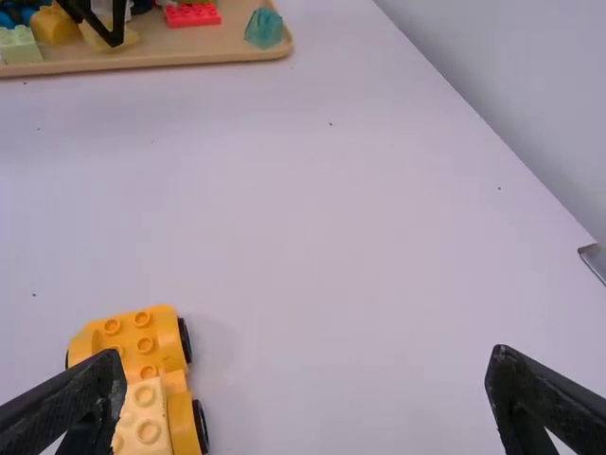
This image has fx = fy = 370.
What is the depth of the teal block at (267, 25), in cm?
43.5
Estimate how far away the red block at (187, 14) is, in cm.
43.9
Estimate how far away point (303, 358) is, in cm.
23.2
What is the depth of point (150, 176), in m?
0.305
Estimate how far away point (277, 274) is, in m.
0.266
